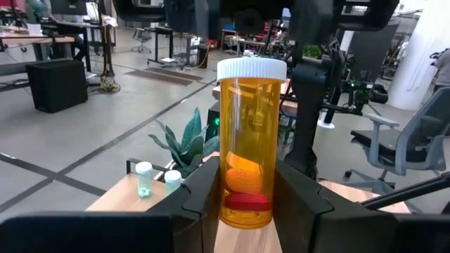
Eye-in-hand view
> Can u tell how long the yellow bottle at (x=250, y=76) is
About 6.3 cm.
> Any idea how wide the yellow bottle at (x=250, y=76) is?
About 2.2 cm.
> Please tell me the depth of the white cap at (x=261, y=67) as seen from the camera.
About 8.1 cm.
